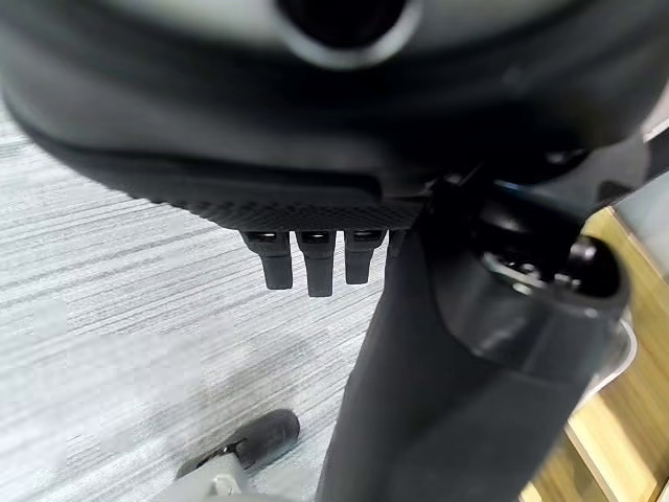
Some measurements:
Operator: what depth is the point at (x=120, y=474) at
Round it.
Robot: 46 cm
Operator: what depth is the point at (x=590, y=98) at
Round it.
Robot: 5 cm
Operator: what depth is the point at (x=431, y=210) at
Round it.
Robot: 6 cm
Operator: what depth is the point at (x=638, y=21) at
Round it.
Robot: 4 cm
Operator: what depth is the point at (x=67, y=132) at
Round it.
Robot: 5 cm
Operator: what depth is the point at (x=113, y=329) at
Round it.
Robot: 51 cm
